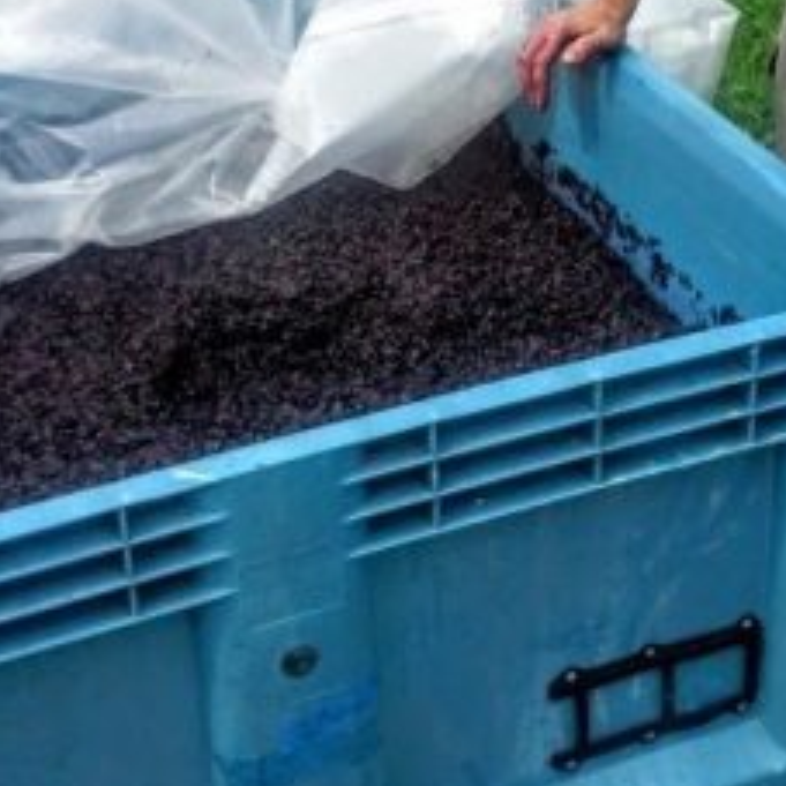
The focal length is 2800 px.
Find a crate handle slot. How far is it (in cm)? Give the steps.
Position in the image: (666, 690)
Endpoints: (552, 756), (763, 645)
Size in the image = √((763 - 552)² + (756 - 645)²) = 238 px
Real size ≈ 21.9 cm
Distance from the camera = focal length × real size / size in the image = 2800 × 21.9 / 238 = 257.6 cm
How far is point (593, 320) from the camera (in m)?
3.008
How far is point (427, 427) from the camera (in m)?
2.335
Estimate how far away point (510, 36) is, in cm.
312.5
